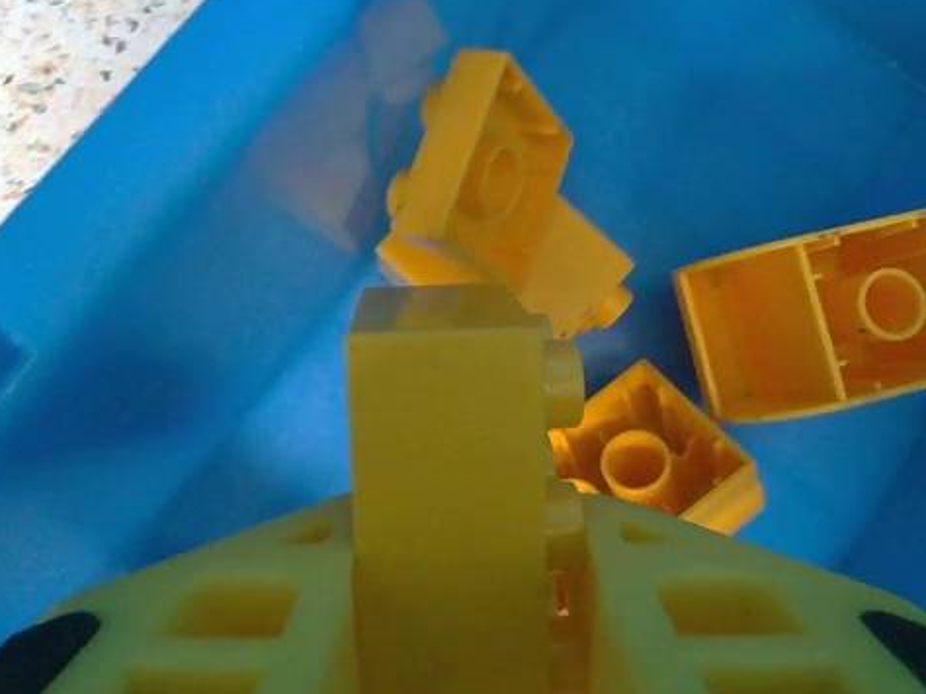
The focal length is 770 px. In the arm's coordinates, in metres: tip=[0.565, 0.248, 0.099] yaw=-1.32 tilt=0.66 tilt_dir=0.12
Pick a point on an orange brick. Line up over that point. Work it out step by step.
Orange brick: at (442, 434)
Spot straight below the gripper: (473, 532)
Gap right in the image ~ -0.005 m
Gap up in the image ~ 0.013 m
Image right, in the arm's axes = (cos(yaw), sin(yaw)) = (cos(-1.32), sin(-1.32)) = (0.248, -0.969)
Image up, in the arm's axes = (-sin(yaw), cos(yaw)) = (0.969, 0.248)
Move = gap right * image right + gap up * image up = -0.005 * (0.248, -0.969) + 0.013 * (0.969, 0.248) = (0.011, 0.008) m
Goal = tip + move = (0.565, 0.248) + (0.011, 0.008) = (0.576, 0.256) m
Distance to move = sqrt(0.011**2 + 0.008**2) = 0.014 m
Lined up before the move (within 0.02 m)? 0.014 < 0.02, so yes
